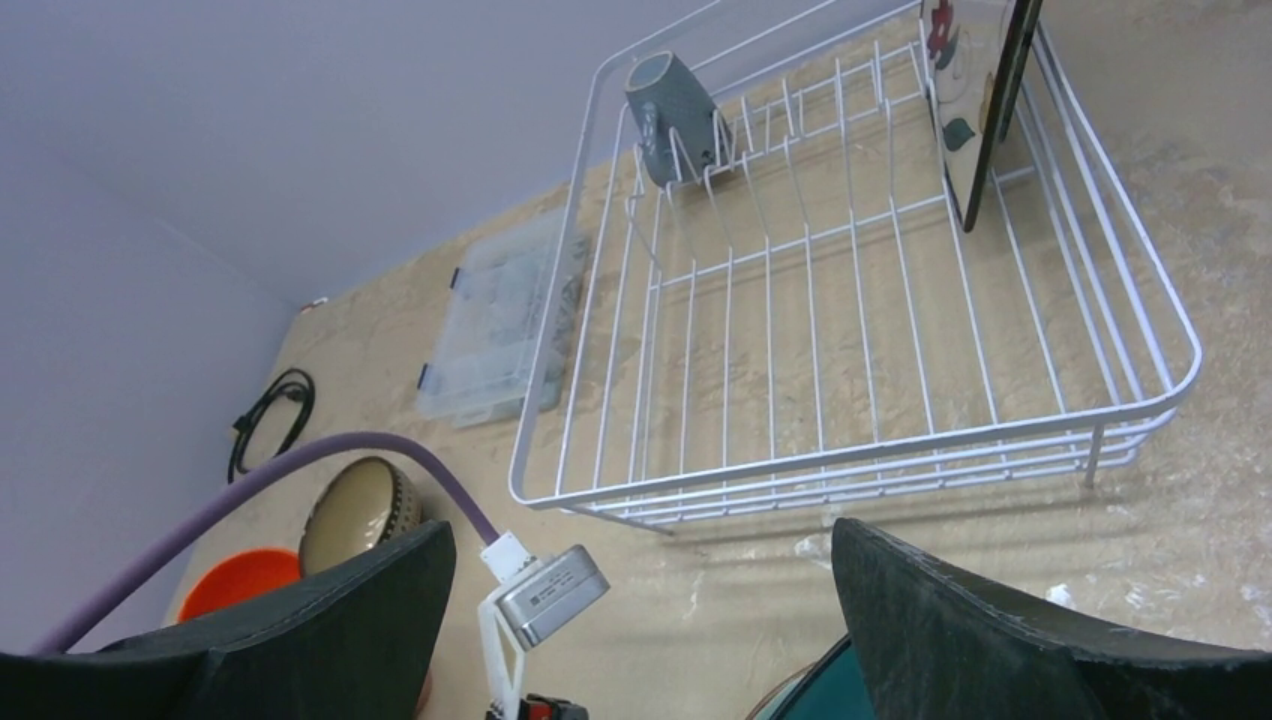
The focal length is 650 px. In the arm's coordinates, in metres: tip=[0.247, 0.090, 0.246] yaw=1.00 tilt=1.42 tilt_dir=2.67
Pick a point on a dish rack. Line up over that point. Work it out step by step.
Dish rack: at (840, 353)
Where the gripper would land: (912, 697)
Offset right in the image ~ 0.007 m (measured parallel to the ground, though from here the point appears left of the landing spot)
Offset up in the image ~ 0.203 m
Image right, in the arm's axes = (cos(yaw), sin(yaw)) = (cos(1.00), sin(1.00)) = (0.540, 0.841)
Image up, in the arm's axes = (-sin(yaw), cos(yaw)) = (-0.841, 0.540)
Move = offset right * image right + offset up * image up = 0.007 * (0.540, 0.841) + 0.203 * (-0.841, 0.540) = (-0.167, 0.116) m
Goal = tip + move = (0.247, 0.090) + (-0.167, 0.116) = (0.080, 0.206) m
Length of the move = sqrt((-0.167)**2 + 0.116**2) = 0.203 m
Lined up before the move (within 0.02 m)? 0.203 >= 0.02, so no
